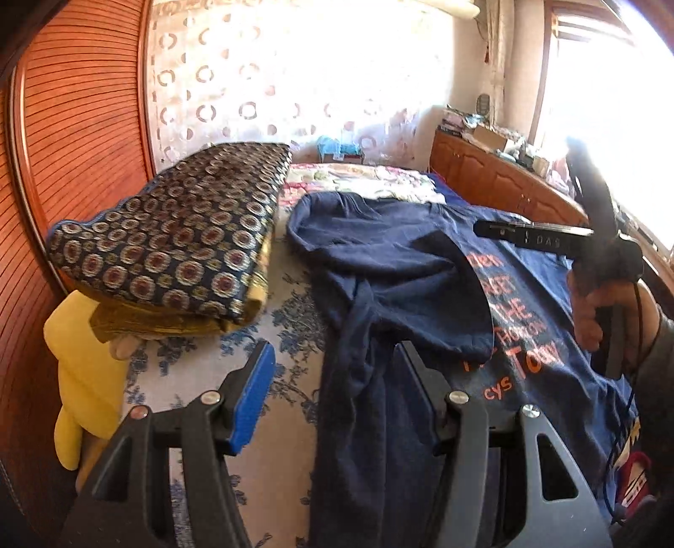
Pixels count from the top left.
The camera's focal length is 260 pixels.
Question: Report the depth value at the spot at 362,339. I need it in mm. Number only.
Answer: 169

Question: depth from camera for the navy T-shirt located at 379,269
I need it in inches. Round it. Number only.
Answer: 9

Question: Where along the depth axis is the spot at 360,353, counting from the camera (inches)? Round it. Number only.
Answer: 6

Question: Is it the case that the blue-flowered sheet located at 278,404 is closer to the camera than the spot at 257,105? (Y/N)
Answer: Y

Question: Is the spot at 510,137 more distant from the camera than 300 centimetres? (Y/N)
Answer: N

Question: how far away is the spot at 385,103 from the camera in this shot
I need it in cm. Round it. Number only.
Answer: 166

